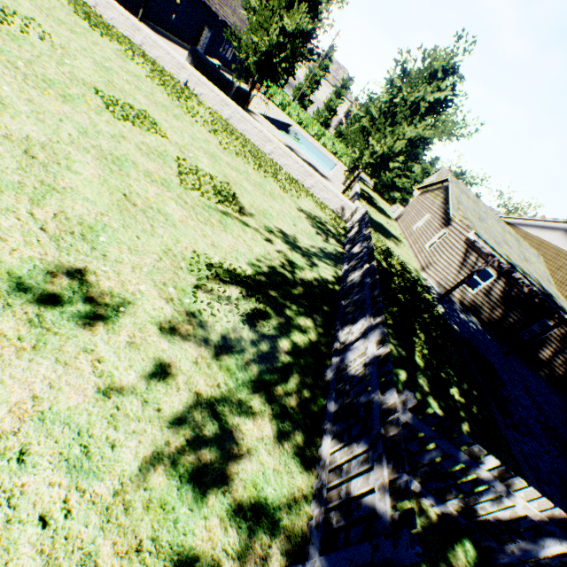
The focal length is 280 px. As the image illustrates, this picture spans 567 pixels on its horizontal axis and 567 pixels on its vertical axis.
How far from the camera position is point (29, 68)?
18.8 ft

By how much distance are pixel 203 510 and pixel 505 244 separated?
2499 cm

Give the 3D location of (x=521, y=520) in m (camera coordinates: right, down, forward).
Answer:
(3.05, 3.04, 3.63)

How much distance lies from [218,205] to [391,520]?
6262 millimetres

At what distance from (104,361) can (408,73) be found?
606 inches

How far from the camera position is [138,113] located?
7.48m

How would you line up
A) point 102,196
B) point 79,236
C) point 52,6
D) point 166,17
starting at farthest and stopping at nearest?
point 166,17, point 52,6, point 102,196, point 79,236

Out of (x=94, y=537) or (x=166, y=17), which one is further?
(x=166, y=17)

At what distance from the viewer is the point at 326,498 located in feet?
9.18

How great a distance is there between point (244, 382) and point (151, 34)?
1635 cm

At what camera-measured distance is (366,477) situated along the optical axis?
2.56m

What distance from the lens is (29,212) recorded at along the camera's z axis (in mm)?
3391

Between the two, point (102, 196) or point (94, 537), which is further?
point (102, 196)

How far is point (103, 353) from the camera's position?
278cm

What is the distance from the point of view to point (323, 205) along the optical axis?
13406 millimetres

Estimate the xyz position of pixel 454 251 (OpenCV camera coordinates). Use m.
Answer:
(9.93, -1.87, 16.42)

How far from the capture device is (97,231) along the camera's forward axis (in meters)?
3.82

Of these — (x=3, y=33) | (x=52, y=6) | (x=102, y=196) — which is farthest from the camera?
(x=52, y=6)

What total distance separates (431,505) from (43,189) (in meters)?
6.91

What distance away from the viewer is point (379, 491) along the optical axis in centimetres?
229

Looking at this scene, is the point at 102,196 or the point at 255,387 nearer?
the point at 255,387

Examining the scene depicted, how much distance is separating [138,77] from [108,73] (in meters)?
1.88

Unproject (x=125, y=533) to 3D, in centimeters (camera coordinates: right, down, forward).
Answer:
(-113, 178, 202)
